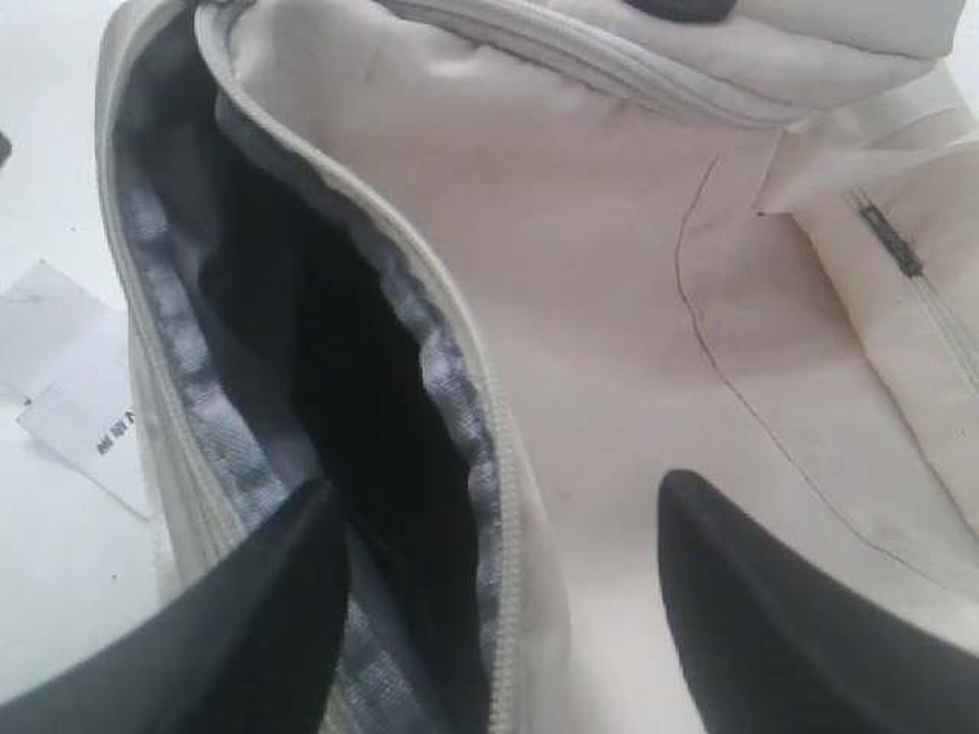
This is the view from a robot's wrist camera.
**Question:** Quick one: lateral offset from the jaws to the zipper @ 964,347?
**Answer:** Roughly 0.204 metres to the right.

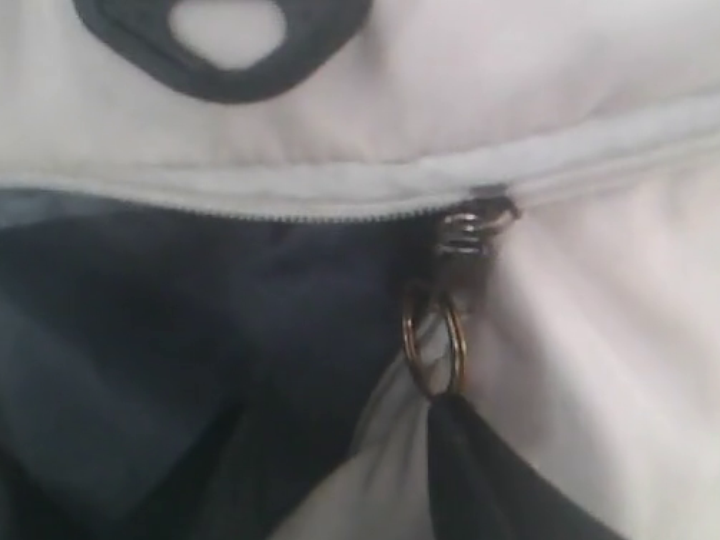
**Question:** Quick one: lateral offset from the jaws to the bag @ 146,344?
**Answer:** Roughly 0.041 metres to the left.

